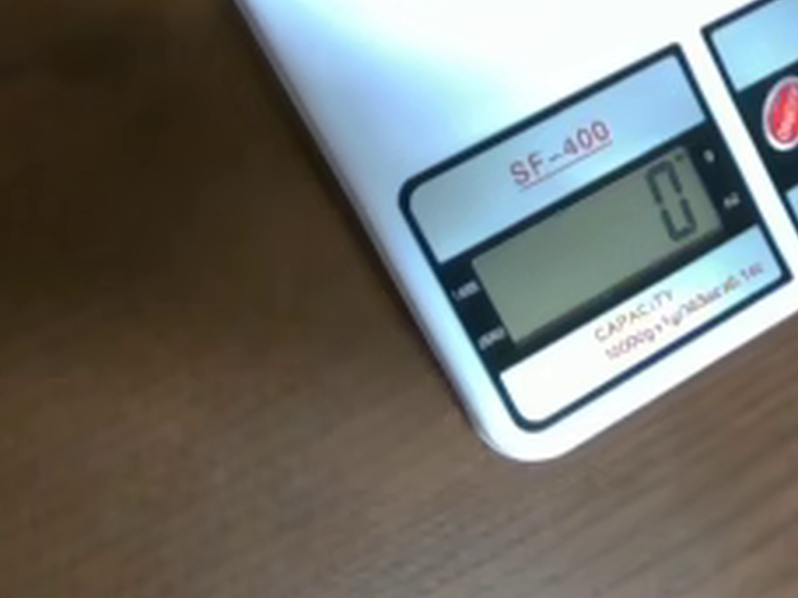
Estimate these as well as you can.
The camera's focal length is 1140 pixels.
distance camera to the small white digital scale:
23.3 cm
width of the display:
1.9 cm
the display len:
5.0 cm
